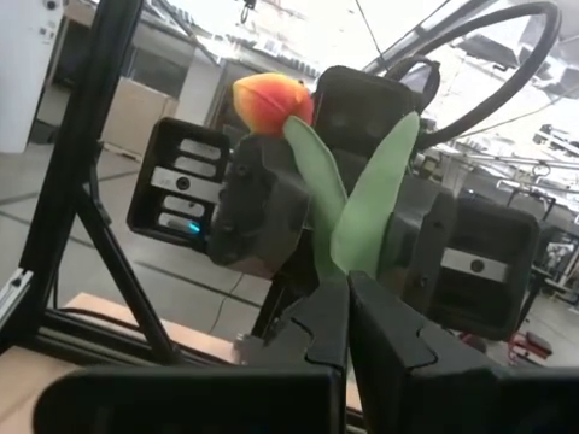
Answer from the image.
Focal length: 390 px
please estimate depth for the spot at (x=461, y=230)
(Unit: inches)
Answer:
Maybe 7.0 inches.
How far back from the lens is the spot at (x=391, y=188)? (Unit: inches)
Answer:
Maybe 5.9 inches.
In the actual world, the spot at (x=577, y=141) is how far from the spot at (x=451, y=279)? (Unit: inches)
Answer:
Just about 197.8 inches.
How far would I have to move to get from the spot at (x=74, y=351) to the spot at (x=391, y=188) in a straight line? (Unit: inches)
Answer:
My estimate is 21.4 inches.
